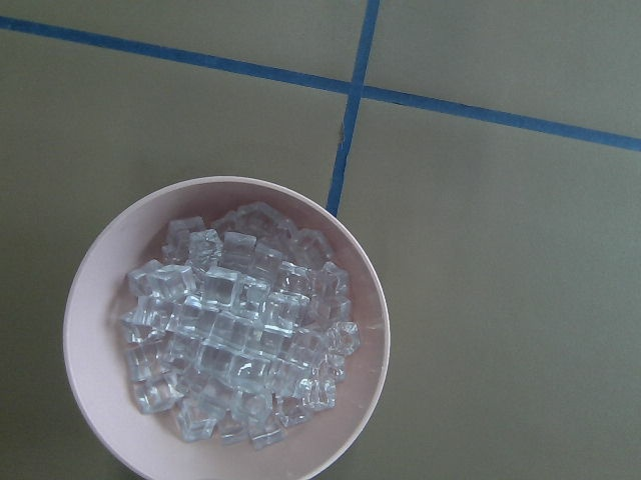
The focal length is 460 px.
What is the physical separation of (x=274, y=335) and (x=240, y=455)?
0.092 meters

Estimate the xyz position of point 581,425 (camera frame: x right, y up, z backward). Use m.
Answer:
(0.216, -0.156, -0.383)

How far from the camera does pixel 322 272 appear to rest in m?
0.337

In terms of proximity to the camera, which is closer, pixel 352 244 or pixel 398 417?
pixel 352 244

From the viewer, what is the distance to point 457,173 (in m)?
0.380

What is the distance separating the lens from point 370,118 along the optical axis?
1.247 ft

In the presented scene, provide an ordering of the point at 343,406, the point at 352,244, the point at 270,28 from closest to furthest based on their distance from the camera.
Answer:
the point at 352,244
the point at 343,406
the point at 270,28

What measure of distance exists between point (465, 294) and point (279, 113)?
21.3 centimetres

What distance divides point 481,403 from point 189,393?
9.19 inches

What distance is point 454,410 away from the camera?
0.383 meters

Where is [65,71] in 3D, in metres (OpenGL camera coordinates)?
(-0.211, 0.138, -0.380)

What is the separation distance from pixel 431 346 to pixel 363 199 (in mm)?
134

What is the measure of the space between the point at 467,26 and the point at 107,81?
0.978 feet

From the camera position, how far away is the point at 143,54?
0.379 m

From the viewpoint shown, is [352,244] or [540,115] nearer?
[352,244]

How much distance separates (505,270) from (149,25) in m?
0.355

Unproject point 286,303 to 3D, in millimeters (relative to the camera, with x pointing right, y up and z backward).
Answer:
(-24, -45, -323)

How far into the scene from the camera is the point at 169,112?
380 millimetres

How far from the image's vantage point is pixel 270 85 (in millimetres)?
380

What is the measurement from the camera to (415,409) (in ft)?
1.256

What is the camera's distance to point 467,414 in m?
0.383

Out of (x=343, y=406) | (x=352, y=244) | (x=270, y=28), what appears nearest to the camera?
(x=352, y=244)

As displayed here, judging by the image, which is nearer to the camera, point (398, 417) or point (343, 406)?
point (343, 406)
